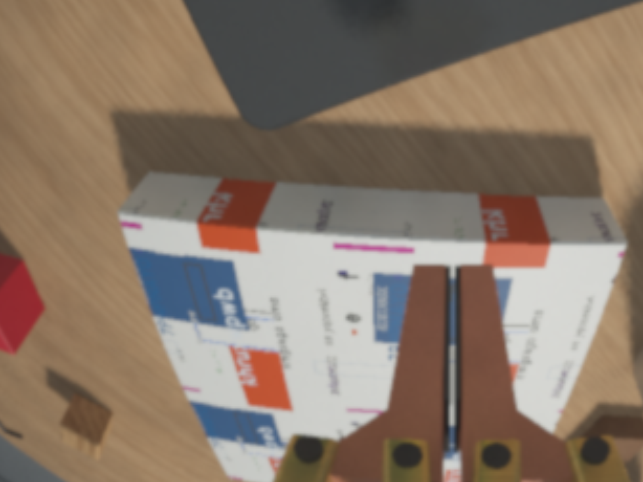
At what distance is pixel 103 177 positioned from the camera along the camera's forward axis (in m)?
0.203

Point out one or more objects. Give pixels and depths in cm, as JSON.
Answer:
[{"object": "box", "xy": [329, 298], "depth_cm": 17.9}]

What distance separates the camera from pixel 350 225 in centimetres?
16.4

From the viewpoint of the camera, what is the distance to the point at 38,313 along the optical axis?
26.4 centimetres

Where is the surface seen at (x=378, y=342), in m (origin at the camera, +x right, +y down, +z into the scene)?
(0.020, 0.038, 0.190)

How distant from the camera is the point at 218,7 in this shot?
14.3 cm

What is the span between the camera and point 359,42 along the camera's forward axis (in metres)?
0.142

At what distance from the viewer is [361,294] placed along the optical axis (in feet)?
0.575

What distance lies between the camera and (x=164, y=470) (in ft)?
1.238

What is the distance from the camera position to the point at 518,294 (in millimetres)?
165
